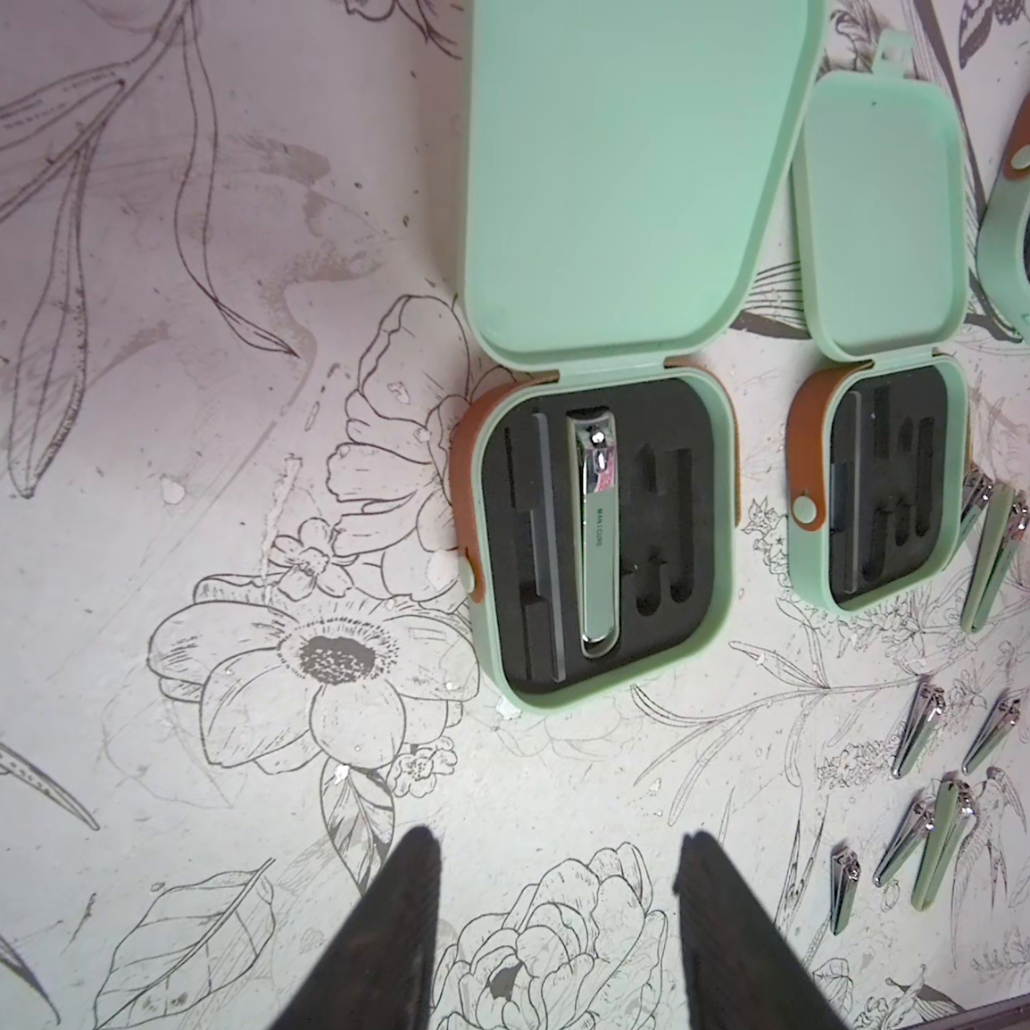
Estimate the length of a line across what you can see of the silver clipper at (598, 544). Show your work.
Actual size: about 8.5 cm
Edge pixels: (591, 409), (604, 653)
Size in pixels = sqrt((604 - 591)^2 + (653 - 409)^2) = 244 px
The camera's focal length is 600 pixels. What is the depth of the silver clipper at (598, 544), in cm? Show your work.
Distance from the camera = focal length * actual size / size in pixels = 600 * 8.5 / 244 = 20.9 cm
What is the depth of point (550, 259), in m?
0.171
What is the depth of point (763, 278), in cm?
24.9
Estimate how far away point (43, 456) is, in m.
0.149
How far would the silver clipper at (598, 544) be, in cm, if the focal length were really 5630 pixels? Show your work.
Distance from the camera = focal length * actual size / size in pixels = 5630 * 8.5 / 244 = 196.1 cm
